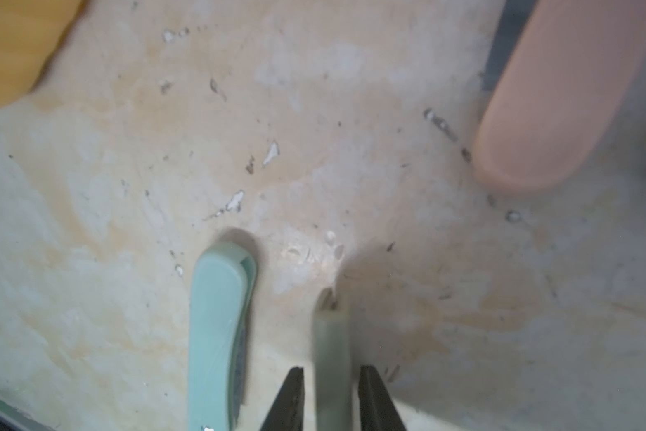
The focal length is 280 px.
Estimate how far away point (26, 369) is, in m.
0.18
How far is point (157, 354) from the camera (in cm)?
13.2
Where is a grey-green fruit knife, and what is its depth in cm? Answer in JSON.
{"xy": [332, 338], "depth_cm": 8.1}
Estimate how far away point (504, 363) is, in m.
0.08
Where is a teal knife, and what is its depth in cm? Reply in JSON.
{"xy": [218, 346], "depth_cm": 10.2}
